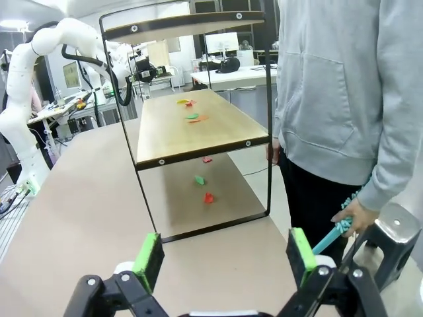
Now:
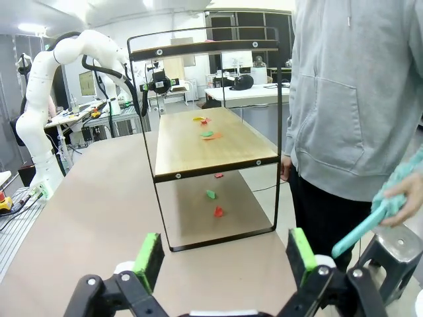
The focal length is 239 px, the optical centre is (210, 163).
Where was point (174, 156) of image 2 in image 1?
[157, 141]
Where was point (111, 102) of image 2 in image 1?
[96, 91]
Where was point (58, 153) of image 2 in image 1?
[46, 148]
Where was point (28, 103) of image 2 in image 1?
[10, 98]
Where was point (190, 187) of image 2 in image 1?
[177, 174]
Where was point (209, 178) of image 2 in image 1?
[198, 163]
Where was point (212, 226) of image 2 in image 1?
[202, 214]
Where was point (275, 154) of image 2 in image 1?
[266, 134]
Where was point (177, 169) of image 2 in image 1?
[160, 154]
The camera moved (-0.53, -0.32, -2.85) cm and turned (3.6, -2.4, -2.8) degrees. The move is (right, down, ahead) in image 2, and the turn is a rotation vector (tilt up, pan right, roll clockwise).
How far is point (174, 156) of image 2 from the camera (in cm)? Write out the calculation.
Match in image 1: (157, 141)
Lens distortion: small
With the camera's turn undone = (157, 141) rotated by (-3.6, 2.4, 2.8) degrees = (168, 154)
Parallax in x = 168 - 174 = -6 px, too small to triangulate
Depth ≈ 41.3 cm
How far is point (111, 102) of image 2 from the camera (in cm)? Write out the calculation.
Match in image 1: (96, 91)
Lens distortion: too large to triangulate
Depth ≈ 229.1 cm
